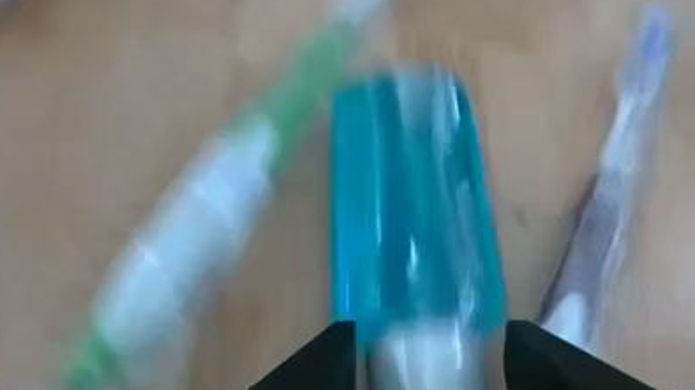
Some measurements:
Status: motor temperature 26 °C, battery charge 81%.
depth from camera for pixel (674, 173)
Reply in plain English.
6.6 inches.

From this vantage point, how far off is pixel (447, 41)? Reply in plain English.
Around 7.3 inches.

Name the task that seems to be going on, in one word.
Grasping

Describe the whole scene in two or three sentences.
A shiny teal object with a white lower end lies on a light brown, wood-like surface, near two dark gripper tips. To its left is a long green and white item, and to its right is a slender item with purple and white parts. The image is blurred, so fine details are hard to make out.

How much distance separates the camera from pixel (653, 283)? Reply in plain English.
It's roughly 5.6 inches from the lens.

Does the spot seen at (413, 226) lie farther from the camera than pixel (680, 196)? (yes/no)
no

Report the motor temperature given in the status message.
The motor temperature is 26 °C.

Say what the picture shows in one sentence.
A blurry view shows a shiny teal object with a white end between two slender items on a light brown surface, with dark gripper tips at the bottom edge.

